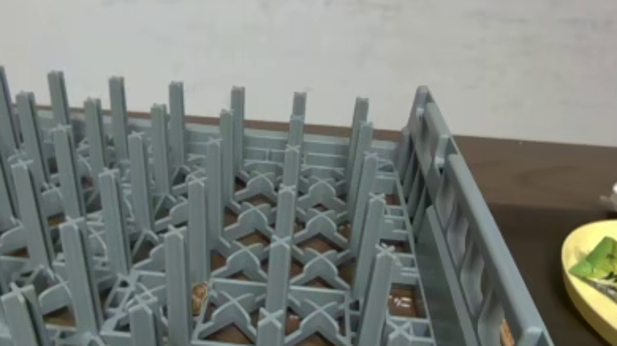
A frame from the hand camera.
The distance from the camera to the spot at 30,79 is 59 cm.
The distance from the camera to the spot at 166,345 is 29 cm.
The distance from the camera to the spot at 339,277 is 37 cm.
